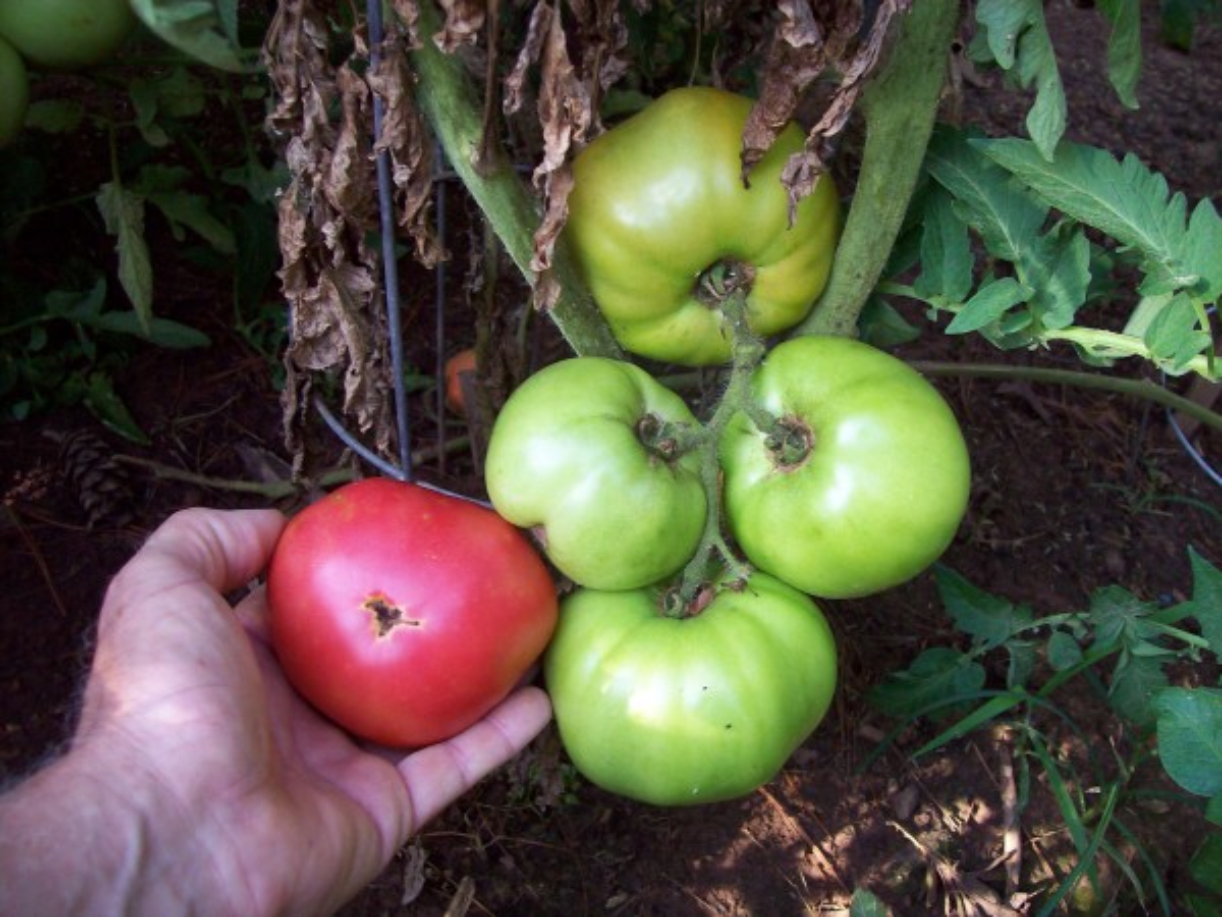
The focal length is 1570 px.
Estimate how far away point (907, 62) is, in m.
0.492
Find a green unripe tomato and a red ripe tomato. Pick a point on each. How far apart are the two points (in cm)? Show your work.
Green unripe tomato: pixel (689, 689), depth: about 50.1 cm
Red ripe tomato: pixel (406, 610), depth: about 50.3 cm
Difference across the image: about 9.4 cm
Depth difference = 50.3 - 50.1 = 0.2 cm
Distance = sqrt(difference across the image^2 + depth difference^2) = sqrt(9.4^2 + 0.2^2) = 9.4 cm
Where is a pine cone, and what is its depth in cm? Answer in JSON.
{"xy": [96, 479], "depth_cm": 81.1}
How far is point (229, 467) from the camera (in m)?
0.863
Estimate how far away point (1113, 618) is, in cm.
61.5
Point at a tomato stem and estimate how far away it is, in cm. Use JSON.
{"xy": [707, 447], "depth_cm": 51.4}
